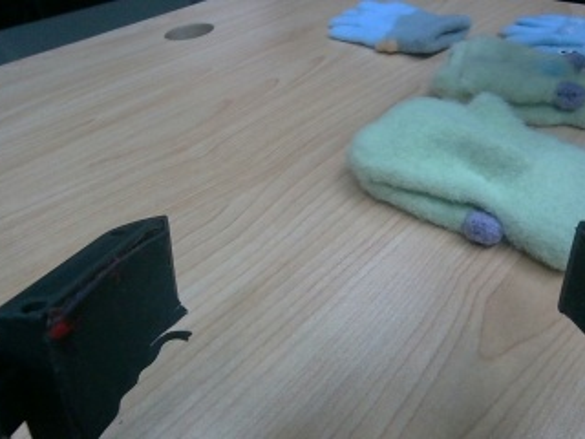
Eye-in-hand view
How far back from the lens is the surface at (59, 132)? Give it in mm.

The scene depth at the surface at (59, 132) is 282 mm.

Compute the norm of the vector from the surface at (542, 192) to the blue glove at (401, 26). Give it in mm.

Measured in 3D, the distance from the surface at (542, 192) to the blue glove at (401, 26) is 223 mm.

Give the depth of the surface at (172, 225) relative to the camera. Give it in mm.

The distance between the lens and the surface at (172, 225) is 192 mm.

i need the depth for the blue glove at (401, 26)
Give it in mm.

From the viewpoint of this photo, the blue glove at (401, 26) is 314 mm away.

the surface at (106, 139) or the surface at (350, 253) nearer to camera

Looking at the surface at (106, 139) and the surface at (350, 253), the camera sits closer to the surface at (350, 253).

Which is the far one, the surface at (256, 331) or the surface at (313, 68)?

Checking the surface at (256, 331) against the surface at (313, 68), the farther from the camera turns out to be the surface at (313, 68).

